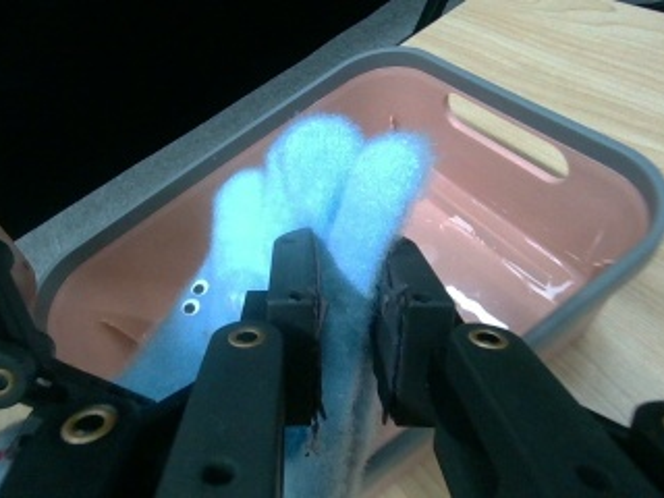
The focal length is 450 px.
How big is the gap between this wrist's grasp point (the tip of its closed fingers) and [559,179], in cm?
16.6

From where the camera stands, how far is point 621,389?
223 millimetres

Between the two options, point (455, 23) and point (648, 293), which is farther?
point (455, 23)

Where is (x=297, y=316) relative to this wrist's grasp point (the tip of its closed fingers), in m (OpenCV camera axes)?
(-0.005, 0.002, -0.040)

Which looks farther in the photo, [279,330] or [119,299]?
[119,299]

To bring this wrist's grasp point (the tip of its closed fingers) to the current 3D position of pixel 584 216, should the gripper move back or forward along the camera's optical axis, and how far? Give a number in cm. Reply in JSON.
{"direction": "forward", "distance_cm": 11.6}

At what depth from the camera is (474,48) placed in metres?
0.390

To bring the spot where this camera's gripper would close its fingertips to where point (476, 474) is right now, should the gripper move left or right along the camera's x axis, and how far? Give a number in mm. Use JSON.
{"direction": "right", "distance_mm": 19}

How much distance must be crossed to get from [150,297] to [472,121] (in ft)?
0.760

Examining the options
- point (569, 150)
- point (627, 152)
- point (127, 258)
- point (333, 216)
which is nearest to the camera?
point (333, 216)

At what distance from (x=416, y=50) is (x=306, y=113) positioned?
0.073 m

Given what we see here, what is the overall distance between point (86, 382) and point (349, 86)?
241 millimetres

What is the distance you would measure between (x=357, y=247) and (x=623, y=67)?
1.116ft

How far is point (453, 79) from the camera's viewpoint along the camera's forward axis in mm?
251

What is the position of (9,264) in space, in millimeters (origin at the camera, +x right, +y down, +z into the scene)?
(-58, 3, 76)

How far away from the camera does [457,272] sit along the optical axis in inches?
10.87

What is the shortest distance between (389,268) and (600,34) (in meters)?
0.373

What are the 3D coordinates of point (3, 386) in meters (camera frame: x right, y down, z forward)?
(-0.059, 0.025, 0.075)

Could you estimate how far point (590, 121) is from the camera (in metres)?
0.317

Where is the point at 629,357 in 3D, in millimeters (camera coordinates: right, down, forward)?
(144, 53, 230)

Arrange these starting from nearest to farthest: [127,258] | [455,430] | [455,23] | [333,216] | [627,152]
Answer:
[455,430] → [333,216] → [627,152] → [127,258] → [455,23]

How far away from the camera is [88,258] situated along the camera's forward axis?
0.254m

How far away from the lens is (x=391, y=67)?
277 mm

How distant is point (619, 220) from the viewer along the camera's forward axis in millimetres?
207

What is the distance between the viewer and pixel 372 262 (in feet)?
0.299

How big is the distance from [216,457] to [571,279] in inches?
9.95

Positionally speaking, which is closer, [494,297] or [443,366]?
[443,366]
